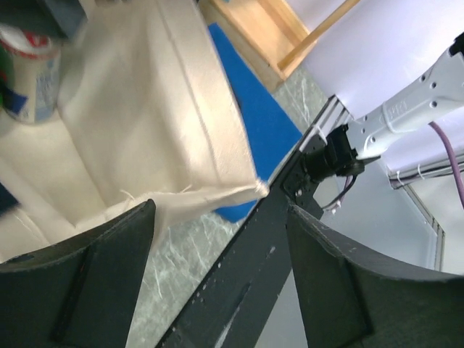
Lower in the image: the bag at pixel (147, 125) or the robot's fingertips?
In the image, the robot's fingertips appear lower than the bag at pixel (147, 125).
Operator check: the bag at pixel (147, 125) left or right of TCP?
Left, that's it.
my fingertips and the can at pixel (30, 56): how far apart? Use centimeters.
The gap is 22.4 cm.
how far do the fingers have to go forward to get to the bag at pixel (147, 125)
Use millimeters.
117 mm in the pointing direction.
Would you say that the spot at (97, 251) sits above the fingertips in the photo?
No.
